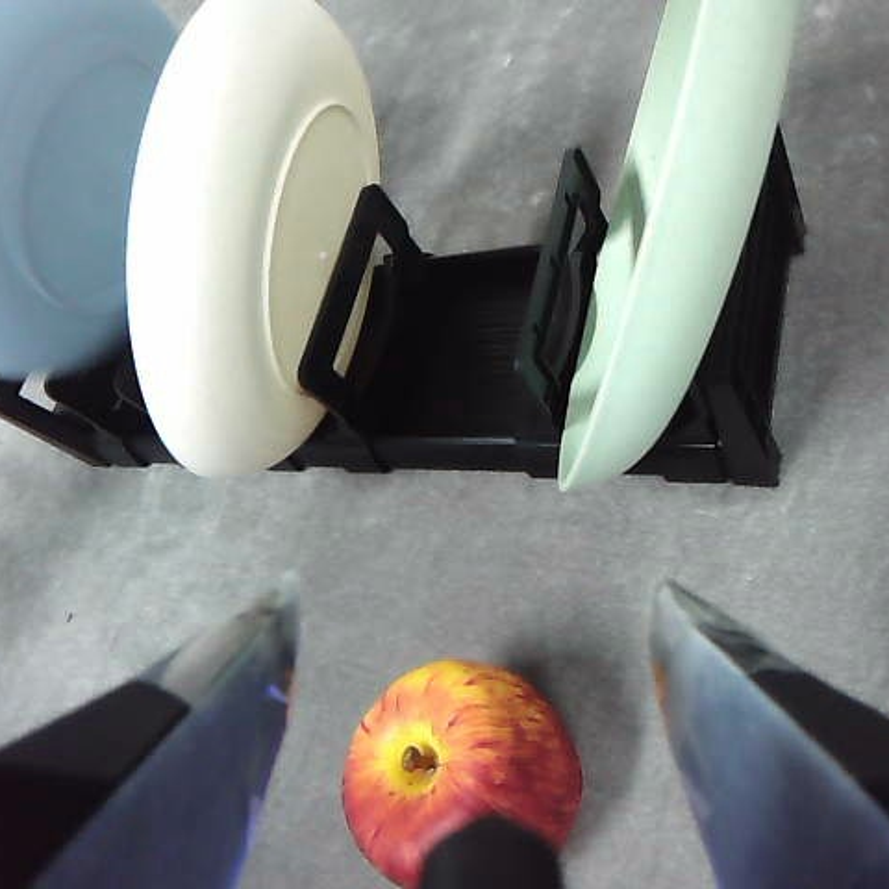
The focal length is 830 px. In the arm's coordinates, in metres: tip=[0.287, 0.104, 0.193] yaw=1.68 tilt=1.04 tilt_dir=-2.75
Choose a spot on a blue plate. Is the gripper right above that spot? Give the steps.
Blue plate: pixel (0, 232)
Going straight down, the gripper lands at: (710, 817)
Error right in the picture ≈ -0.211 m
Error up in the picture ≈ 0.197 m
Picture right, in the arm's axes = (cos(yaw), sin(yaw)) = (cos(1.68), sin(1.68)) = (-0.109, 0.994)
Picture up, in the arm's axes = (-sin(yaw), cos(yaw)) = (-0.994, -0.109)
Move = error right × picture right + error up × picture up = -0.211 × (-0.109, 0.994) + 0.197 × (-0.994, -0.109) = (-0.173, -0.231) m
New position = tip + move = (0.287, 0.104) + (-0.173, -0.231) = (0.114, -0.127) m
Length of the move = √((-0.173)² + (-0.231)²) = 0.289 m
Lined up (within 0.02 m)? 0.289 ≥ 0.02, so no
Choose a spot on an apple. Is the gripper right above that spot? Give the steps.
Apple: pixel (460, 745)
Going straight down, the gripper lands at: (710, 817)
Error right in the picture ≈ -0.059 m
Error up in the picture ≈ 0.013 m
Picture right, in the arm's axes = (cos(yaw), sin(yaw)) = (cos(1.68), sin(1.68)) = (-0.109, 0.994)
Picture up, in the arm's axes = (-sin(yaw), cos(yaw)) = (-0.994, -0.109)
Move = error right × picture right + error up × picture up = -0.059 × (-0.109, 0.994) + 0.013 × (-0.994, -0.109) = (-0.006, -0.060) m
New position = tip + move = (0.287, 0.104) + (-0.006, -0.060) = (0.281, 0.044) m
Length of the move = √((-0.006)² + (-0.060)²) = 0.060 m
Lined up (within 0.02 m)? 0.060 ≥ 0.02, so no
